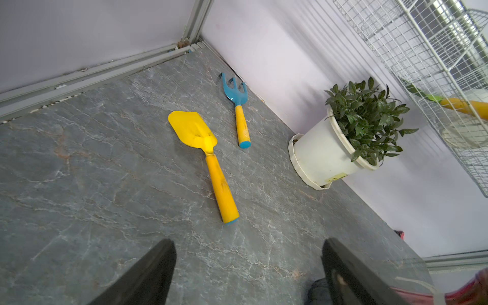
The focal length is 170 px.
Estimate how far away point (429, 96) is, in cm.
30.6
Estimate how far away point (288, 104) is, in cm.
53.3
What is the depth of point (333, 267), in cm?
8.5
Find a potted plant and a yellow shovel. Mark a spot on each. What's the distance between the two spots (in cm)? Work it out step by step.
Potted plant: at (348, 144), depth ≈ 34.0 cm
Yellow shovel: at (194, 132), depth ≈ 27.8 cm
Difference across the image ≈ 28.8 cm
Depth difference = 34.0 - 27.8 = 6.2 cm
Straight-line distance = sqrt(difference across the image^2 + depth difference^2) = sqrt(28.8^2 + 6.2^2) = 29.5 cm
